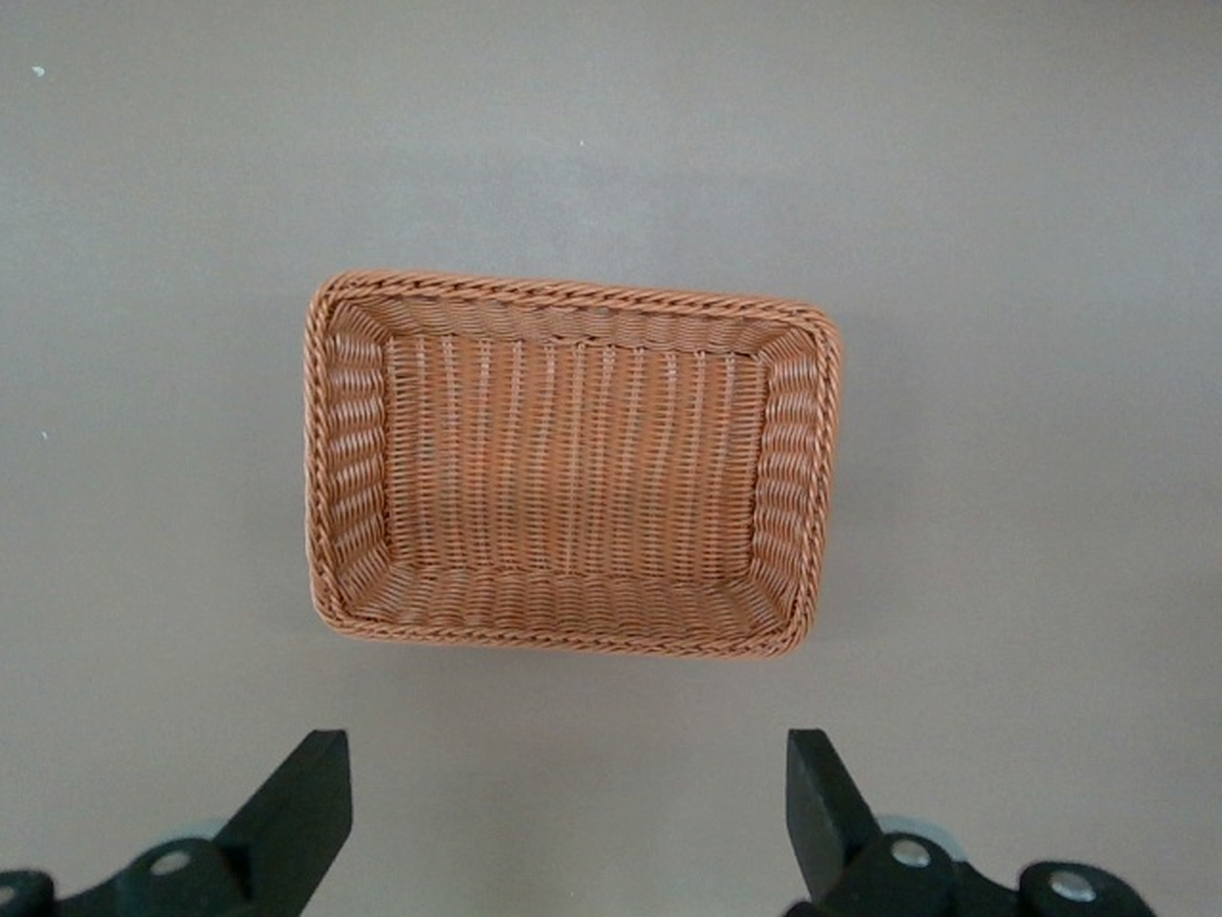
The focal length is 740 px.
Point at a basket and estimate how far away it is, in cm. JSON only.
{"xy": [575, 467], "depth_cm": 54.2}
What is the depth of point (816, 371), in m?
0.48
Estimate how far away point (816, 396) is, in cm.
48.5
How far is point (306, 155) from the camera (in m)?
0.50
